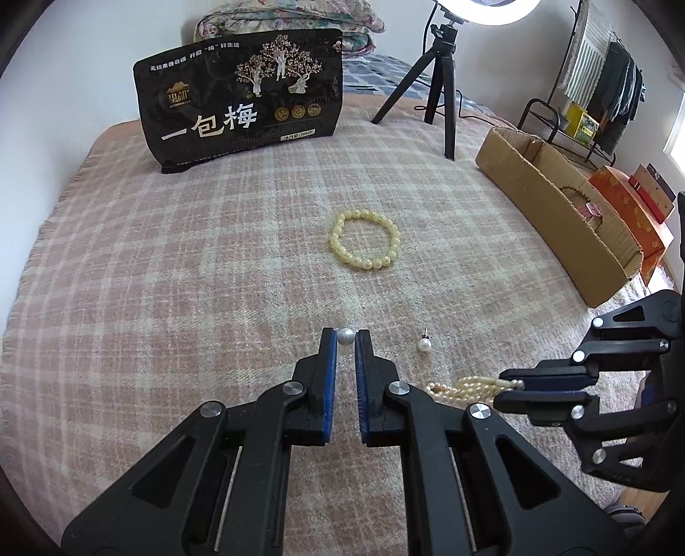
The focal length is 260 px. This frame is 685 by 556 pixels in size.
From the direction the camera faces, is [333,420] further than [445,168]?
No

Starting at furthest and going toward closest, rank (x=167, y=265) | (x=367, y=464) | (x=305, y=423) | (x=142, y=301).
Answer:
(x=167, y=265) → (x=142, y=301) → (x=367, y=464) → (x=305, y=423)

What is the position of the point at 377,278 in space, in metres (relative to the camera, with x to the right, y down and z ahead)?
(0.025, 0.006, 0.191)

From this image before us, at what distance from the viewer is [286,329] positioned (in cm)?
16.0

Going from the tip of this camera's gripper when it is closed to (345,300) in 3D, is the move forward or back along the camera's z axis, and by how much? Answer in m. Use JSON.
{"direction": "forward", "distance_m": 0.046}

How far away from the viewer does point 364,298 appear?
7.06 inches

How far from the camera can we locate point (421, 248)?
213 mm

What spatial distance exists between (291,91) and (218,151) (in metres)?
0.110

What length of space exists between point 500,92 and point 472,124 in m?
1.755

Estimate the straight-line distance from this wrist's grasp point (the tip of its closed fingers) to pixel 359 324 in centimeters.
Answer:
3.7

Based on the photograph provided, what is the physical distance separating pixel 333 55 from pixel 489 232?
26.7 centimetres

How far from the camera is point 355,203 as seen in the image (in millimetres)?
237

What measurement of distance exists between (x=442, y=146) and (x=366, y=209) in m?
0.222

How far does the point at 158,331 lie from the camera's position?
0.471 feet

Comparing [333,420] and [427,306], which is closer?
[333,420]

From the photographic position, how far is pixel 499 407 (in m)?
0.107

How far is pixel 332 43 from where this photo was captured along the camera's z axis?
221mm

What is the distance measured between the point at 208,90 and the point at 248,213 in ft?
0.506

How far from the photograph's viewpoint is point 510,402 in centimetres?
10.1

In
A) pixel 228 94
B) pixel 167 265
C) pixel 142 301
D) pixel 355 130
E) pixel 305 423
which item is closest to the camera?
pixel 305 423

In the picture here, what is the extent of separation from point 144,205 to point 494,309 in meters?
0.341

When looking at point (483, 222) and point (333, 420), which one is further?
point (483, 222)

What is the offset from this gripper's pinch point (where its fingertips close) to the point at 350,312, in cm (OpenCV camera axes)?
(0.5, -0.7, 4.1)

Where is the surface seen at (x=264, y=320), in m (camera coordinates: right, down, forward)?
(-0.050, 0.032, 0.161)

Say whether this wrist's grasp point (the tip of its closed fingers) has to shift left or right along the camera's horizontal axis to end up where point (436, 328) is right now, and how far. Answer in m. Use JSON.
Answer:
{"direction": "right", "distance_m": 0.064}

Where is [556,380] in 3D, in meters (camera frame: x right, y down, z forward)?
(0.111, 0.057, 0.095)

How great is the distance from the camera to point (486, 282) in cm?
19.9
